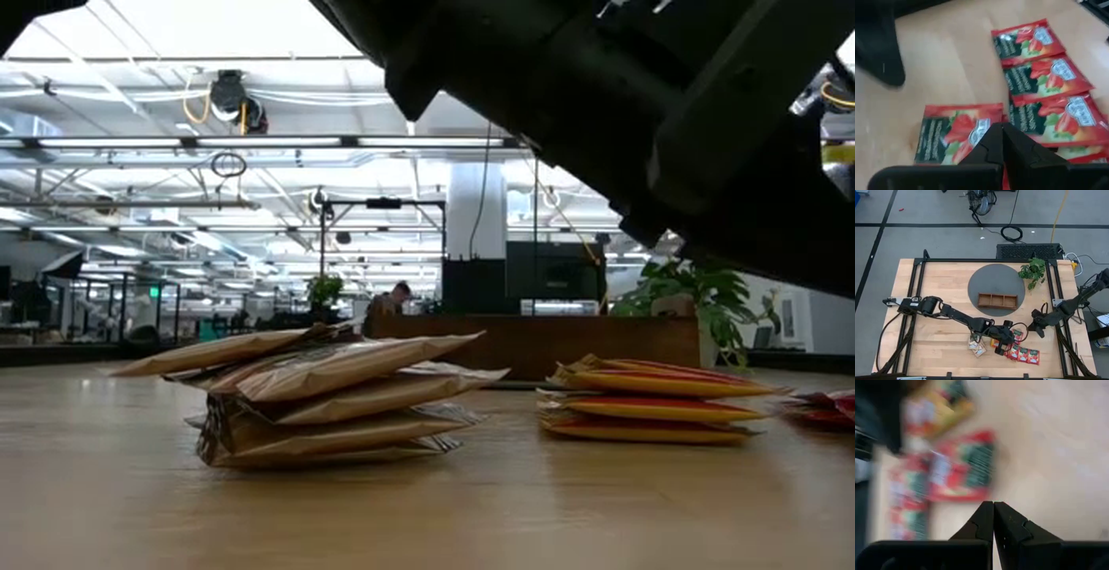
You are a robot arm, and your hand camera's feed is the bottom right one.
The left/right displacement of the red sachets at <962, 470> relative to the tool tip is 24 mm left.
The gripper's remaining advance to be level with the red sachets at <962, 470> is 57 mm.
